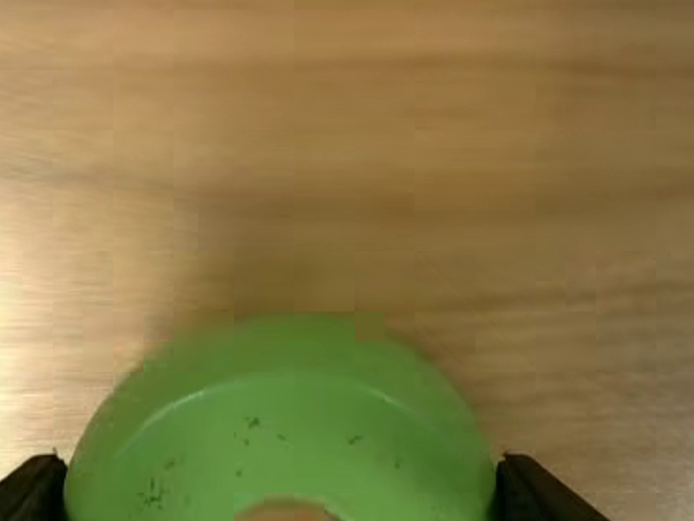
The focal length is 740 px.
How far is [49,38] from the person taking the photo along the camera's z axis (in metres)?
0.104

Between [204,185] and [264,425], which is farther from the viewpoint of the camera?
[204,185]

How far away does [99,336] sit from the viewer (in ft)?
0.375

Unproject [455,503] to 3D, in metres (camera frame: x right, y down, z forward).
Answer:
(0.012, 0.027, 0.083)

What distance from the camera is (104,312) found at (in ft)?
0.373

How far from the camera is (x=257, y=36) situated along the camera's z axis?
10.8cm

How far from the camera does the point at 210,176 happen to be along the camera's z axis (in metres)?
0.111

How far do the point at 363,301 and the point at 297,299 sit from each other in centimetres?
1.1

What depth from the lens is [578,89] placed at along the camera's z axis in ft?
0.379

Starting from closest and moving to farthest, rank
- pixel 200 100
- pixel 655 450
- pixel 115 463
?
pixel 115 463 < pixel 200 100 < pixel 655 450

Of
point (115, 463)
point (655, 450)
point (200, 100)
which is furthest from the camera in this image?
point (655, 450)

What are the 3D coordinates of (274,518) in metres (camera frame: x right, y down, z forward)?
(-0.012, 0.043, 0.122)

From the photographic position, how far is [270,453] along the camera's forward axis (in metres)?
0.080

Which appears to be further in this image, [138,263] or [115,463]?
[138,263]

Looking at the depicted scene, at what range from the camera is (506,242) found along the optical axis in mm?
119

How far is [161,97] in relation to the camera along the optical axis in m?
0.108

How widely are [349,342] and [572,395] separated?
0.057m

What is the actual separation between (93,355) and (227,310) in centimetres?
2.3

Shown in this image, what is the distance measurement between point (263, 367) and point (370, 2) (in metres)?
0.059

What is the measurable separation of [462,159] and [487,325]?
27 mm

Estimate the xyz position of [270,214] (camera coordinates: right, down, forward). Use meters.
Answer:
(-0.012, -0.007, 0.114)

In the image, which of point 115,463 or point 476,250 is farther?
point 476,250
